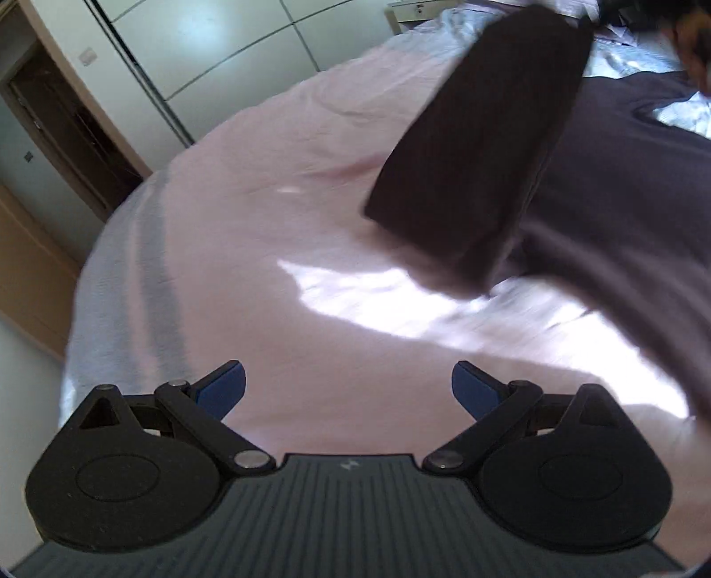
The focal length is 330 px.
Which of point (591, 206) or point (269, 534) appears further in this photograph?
point (591, 206)

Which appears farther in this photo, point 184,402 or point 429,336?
point 429,336

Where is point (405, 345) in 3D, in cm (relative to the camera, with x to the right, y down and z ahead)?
(4.4, 4.3, 28.1)

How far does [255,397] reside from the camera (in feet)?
0.995

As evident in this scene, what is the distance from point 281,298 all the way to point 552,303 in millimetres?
283

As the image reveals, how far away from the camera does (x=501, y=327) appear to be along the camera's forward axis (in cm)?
25.7

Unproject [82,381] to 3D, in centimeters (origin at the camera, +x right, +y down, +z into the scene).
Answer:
(-49.9, 15.7, 43.2)

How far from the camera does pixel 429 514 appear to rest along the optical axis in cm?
4.7

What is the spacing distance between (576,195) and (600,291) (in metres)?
0.126

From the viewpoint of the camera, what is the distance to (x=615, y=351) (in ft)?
0.630

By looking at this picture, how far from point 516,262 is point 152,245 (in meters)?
0.628

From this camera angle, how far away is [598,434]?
58 millimetres

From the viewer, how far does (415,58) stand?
66.7 centimetres

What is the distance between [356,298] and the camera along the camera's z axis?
1.084ft

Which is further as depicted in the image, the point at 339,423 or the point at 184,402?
the point at 339,423

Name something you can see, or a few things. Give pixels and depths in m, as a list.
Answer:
- pink bedsheet (249, 249): 0.445 m
- dark garment (622, 187): 0.264 m

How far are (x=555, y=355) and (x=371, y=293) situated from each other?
0.604 feet

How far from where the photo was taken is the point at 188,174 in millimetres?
715
